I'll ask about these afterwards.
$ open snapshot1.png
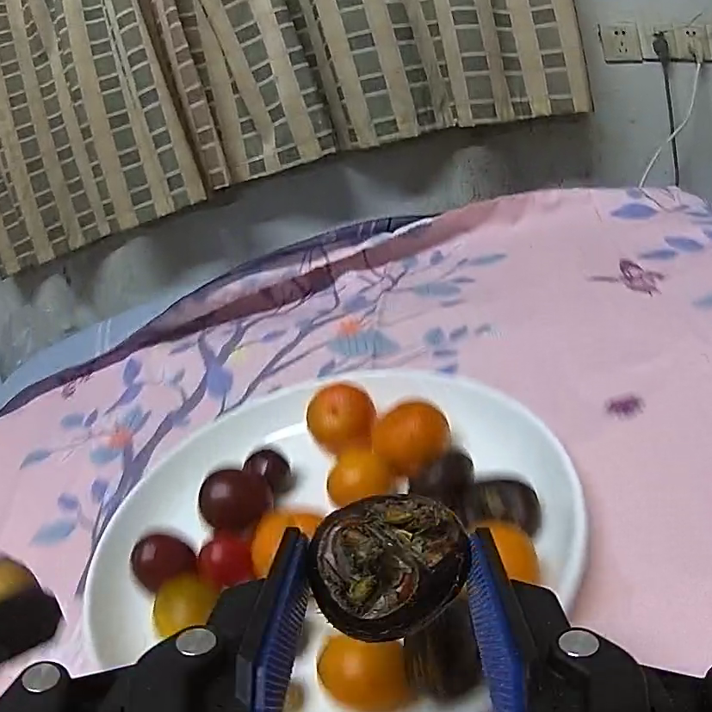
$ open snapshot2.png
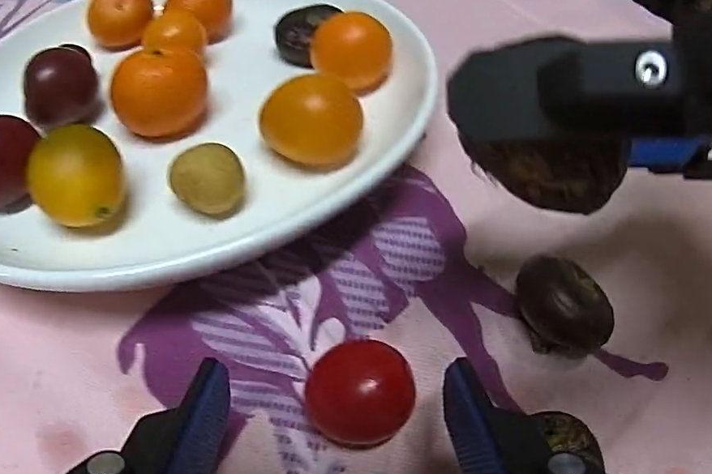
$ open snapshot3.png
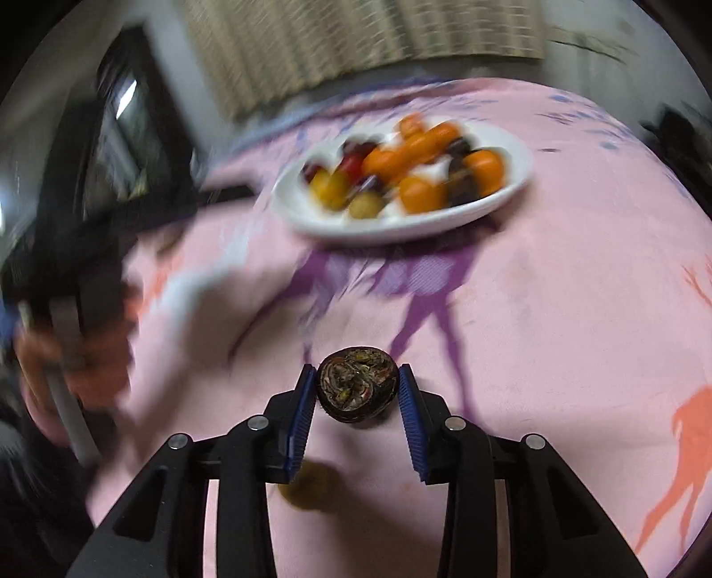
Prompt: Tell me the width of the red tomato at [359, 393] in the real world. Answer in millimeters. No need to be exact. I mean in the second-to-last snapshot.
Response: around 31 mm

